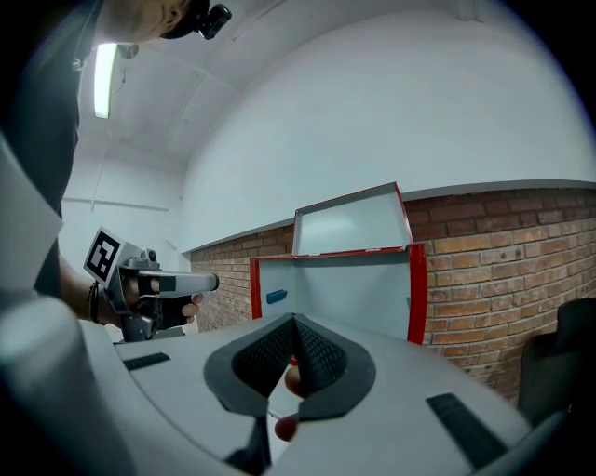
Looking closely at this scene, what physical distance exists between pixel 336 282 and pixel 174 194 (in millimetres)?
2802

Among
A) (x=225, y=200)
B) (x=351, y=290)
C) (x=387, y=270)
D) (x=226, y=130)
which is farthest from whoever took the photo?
(x=226, y=130)

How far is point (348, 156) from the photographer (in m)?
0.45

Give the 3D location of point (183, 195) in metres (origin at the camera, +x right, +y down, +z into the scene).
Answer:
(-1.857, -0.704, 1.867)

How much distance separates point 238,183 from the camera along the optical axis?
0.86 metres

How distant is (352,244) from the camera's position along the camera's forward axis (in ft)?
1.33

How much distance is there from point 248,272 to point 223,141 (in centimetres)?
123.8

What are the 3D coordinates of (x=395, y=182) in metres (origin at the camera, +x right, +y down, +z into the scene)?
(0.286, -0.166, 0.351)

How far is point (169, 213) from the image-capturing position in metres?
1.80

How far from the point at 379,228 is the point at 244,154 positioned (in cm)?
95.0

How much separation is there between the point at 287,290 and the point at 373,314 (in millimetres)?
254

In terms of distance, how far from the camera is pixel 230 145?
1.01 meters

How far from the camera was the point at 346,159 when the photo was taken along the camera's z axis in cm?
45.7

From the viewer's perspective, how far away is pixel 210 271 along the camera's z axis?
134.3 centimetres

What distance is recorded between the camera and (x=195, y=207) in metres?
1.42

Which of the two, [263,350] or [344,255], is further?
[344,255]

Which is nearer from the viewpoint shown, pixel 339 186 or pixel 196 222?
pixel 339 186
